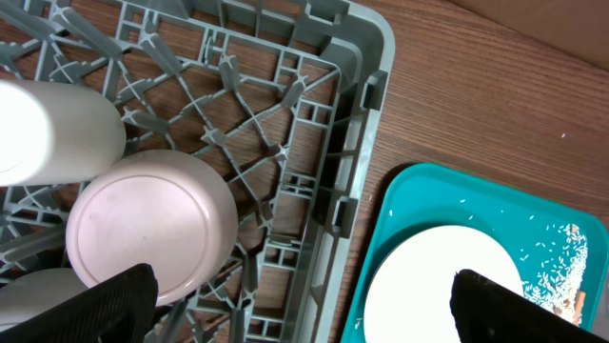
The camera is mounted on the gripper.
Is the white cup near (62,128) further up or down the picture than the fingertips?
In the picture, the white cup near (62,128) appears further up.
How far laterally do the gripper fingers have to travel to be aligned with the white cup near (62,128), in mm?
137 mm left to line up with the white cup near (62,128).
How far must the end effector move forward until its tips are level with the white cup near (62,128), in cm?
Roughly 9.6 cm ahead of the tips.
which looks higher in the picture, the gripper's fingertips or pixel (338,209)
In the picture, pixel (338,209) appears higher than the gripper's fingertips.
